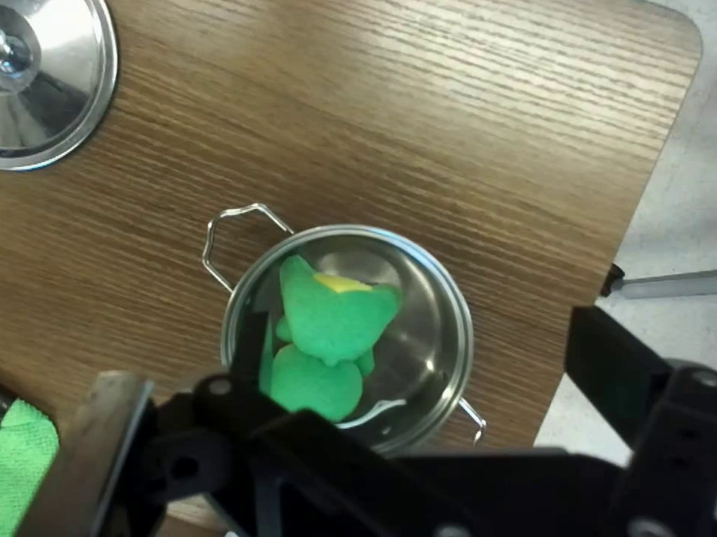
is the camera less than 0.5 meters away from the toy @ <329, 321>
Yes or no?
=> yes
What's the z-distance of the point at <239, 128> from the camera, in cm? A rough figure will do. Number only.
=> 23
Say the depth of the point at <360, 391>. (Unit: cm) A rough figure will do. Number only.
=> 24
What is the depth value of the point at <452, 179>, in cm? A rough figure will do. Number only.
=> 24
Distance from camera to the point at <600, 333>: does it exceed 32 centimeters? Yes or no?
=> no
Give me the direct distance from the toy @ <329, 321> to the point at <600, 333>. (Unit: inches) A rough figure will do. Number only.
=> 4
